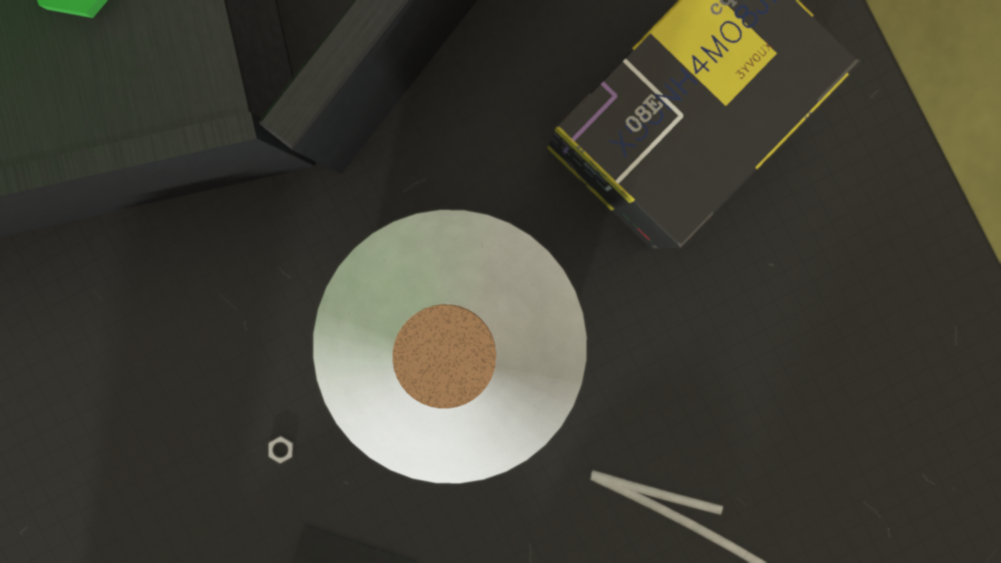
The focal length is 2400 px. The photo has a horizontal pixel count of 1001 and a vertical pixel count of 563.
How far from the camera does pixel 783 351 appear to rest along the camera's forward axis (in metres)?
1.004

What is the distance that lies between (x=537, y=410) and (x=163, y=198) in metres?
0.293

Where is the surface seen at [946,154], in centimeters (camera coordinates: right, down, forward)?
(34.9, -9.9, 187.9)

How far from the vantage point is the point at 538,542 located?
100.5 cm

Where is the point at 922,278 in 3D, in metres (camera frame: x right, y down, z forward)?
(0.177, -0.001, 1.003)

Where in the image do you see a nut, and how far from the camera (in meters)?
(289, 447), 0.999 meters

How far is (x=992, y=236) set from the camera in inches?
74.00

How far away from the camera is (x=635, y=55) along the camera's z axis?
83.6cm

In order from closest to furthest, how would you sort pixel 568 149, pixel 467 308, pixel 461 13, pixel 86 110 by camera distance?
pixel 467 308
pixel 86 110
pixel 568 149
pixel 461 13

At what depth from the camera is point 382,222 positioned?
100.3 cm

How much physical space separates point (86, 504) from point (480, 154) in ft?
0.724

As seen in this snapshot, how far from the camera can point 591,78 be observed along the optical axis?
1.003 m

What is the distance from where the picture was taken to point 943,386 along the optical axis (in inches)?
39.53

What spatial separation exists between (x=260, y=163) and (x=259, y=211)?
0.340 feet

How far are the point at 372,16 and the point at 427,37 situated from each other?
15.1 centimetres

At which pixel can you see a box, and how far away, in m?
(698, 110), 0.836 m

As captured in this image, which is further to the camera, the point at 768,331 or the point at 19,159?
the point at 768,331

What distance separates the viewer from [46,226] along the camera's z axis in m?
1.000

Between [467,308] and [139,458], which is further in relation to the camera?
[139,458]
